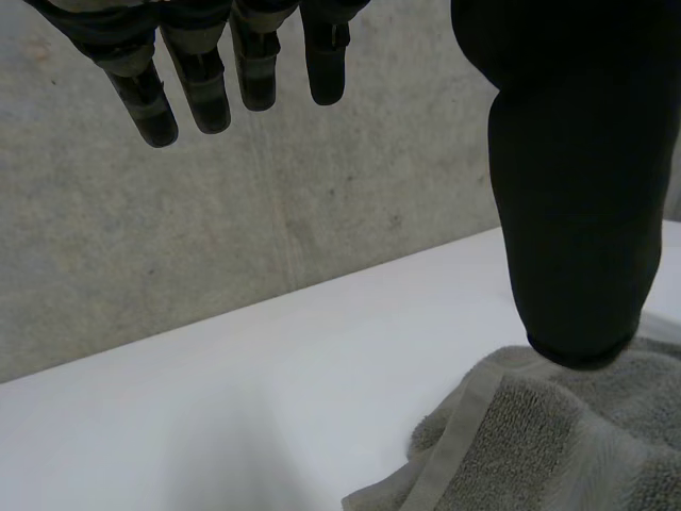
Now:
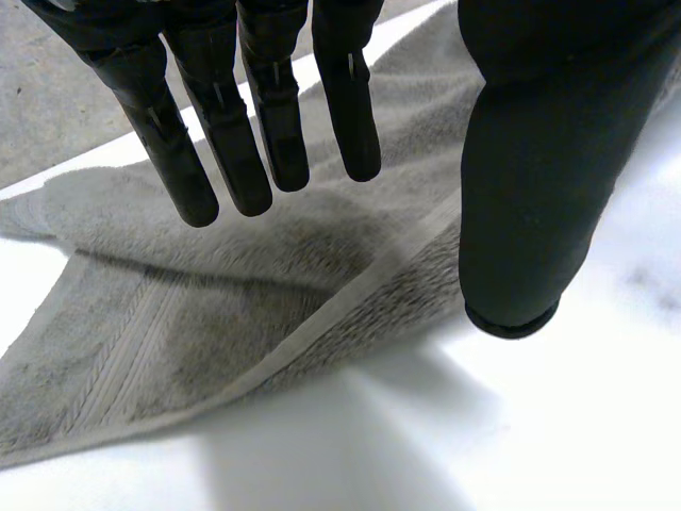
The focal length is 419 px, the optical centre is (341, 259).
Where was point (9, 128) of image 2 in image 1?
[133, 300]
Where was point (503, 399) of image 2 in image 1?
out of view
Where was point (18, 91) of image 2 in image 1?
[150, 272]
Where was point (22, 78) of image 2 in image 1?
[157, 263]
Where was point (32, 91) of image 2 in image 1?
[161, 273]
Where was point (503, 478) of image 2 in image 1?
out of view
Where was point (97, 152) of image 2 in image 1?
[197, 329]
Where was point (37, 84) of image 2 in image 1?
[166, 268]
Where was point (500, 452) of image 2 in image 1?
out of view
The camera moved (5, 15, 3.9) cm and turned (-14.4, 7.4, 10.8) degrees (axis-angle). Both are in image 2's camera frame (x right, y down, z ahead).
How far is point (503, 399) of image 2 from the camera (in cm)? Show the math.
Same point in image 1: out of view, so can't triangulate
Estimated depth ≈ 22.0 cm
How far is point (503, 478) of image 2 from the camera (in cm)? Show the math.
Same point in image 1: out of view, so can't triangulate
Estimated depth ≈ 19.8 cm
